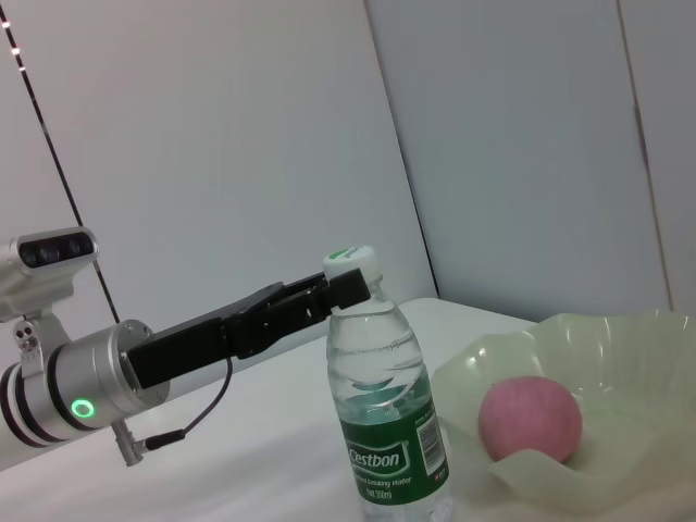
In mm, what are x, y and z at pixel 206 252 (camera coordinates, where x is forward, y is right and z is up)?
(780, -177, 11)

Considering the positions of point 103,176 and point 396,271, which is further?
point 396,271

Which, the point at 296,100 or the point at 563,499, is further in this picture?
the point at 296,100

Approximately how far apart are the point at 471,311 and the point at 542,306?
9.6 centimetres

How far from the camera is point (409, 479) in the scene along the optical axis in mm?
393

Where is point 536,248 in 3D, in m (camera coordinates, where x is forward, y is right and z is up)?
(0.696, 0.191, 0.015)

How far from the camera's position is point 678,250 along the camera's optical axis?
1.755ft

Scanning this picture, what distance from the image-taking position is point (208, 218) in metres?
0.777

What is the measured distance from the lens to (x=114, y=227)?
0.734 meters

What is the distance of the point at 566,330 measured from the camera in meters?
0.544

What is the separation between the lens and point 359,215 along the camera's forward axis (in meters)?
0.865

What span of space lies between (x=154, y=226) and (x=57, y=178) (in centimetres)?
11.1

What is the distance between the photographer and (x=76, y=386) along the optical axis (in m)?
0.388

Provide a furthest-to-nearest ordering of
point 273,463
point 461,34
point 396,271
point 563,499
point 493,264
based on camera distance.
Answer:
point 396,271
point 493,264
point 461,34
point 273,463
point 563,499

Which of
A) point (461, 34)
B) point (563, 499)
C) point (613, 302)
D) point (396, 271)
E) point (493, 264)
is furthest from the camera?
point (396, 271)

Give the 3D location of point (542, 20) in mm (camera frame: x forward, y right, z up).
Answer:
(582, 163, 212)

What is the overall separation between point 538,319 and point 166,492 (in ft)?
1.394

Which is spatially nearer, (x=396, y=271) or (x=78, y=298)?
(x=78, y=298)

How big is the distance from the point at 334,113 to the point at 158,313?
32.7cm

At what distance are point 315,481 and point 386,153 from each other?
486 millimetres

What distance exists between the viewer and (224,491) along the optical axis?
1.734 feet

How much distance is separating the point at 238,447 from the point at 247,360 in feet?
0.697

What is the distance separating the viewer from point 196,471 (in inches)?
22.65
